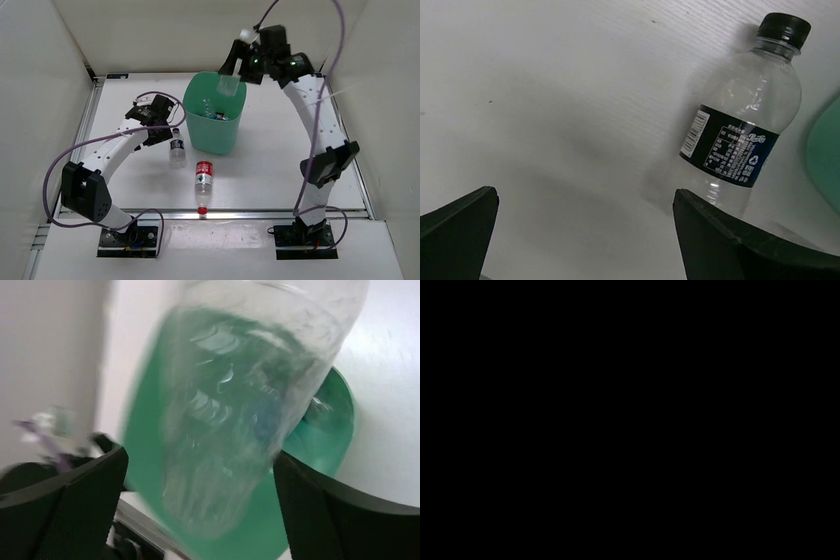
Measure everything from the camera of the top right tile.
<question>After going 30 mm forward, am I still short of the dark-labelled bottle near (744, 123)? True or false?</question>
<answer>true</answer>
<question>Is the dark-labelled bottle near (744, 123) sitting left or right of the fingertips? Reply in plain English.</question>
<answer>Confirmed: right.</answer>
